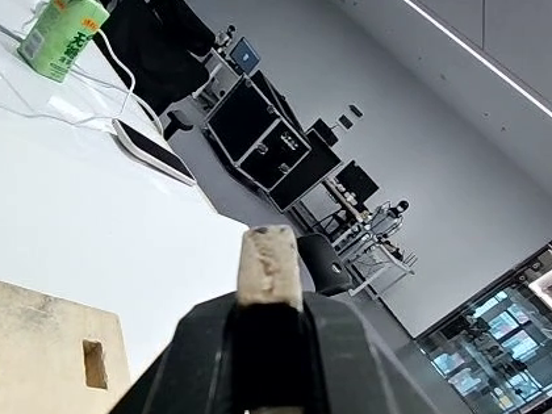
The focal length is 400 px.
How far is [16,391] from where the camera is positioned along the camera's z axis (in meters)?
0.186

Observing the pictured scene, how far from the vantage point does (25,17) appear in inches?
28.95

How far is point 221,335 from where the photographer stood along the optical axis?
69 mm

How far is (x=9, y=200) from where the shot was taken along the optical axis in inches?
13.31

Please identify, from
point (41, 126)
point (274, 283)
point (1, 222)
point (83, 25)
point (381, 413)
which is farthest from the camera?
point (83, 25)

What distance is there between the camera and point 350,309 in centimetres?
7.7

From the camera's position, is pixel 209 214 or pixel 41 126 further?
pixel 209 214

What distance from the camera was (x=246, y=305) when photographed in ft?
0.230

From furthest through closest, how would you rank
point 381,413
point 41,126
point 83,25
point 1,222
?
point 83,25 > point 41,126 > point 1,222 > point 381,413

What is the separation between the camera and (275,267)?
0.250 feet

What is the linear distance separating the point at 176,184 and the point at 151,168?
0.049 m

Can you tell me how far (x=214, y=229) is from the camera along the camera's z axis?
664mm

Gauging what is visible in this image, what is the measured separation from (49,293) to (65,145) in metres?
0.264

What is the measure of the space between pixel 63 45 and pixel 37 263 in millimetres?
417

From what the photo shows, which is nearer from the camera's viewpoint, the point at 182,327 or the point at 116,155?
the point at 182,327

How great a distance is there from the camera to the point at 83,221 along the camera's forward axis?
0.397 metres

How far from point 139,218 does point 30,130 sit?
0.484 ft

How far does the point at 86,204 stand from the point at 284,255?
403 millimetres

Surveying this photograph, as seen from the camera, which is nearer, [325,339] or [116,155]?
[325,339]

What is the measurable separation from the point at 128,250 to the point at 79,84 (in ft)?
1.338

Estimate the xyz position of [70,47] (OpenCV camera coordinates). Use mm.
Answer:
(-293, -222, 608)

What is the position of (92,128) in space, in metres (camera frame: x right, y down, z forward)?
(-0.267, -0.112, 0.602)

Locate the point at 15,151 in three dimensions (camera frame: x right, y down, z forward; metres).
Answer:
(-0.257, -0.053, 0.403)
